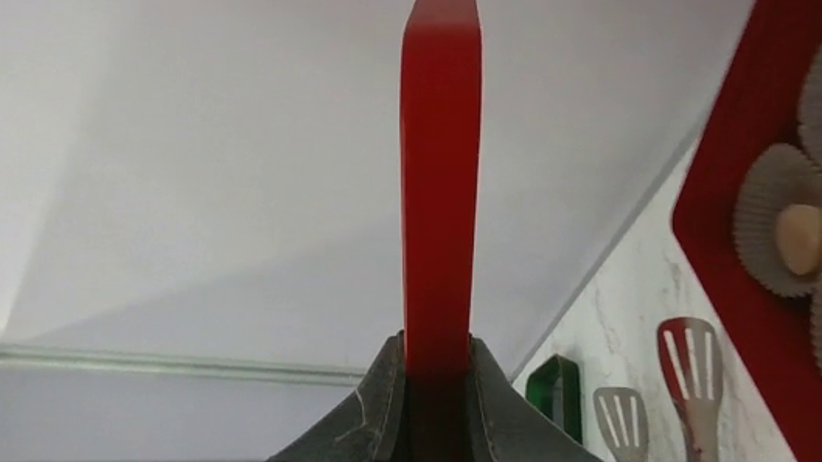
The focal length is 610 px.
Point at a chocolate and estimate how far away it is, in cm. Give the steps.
Position in the image: (807, 237)
Opposite edges: (793, 274), (812, 205)
Size in the image = sqrt((812 - 793)**2 + (274 - 205)**2) = 72 px
True size ~ 3.5 cm
Distance = focal length * true size / size in the image = 610 * 3.5 / 72 = 29.7 cm
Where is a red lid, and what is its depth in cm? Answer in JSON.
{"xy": [442, 123], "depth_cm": 8.6}
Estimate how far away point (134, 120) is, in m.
0.510
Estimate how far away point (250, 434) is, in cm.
106.3
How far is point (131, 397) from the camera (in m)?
1.056
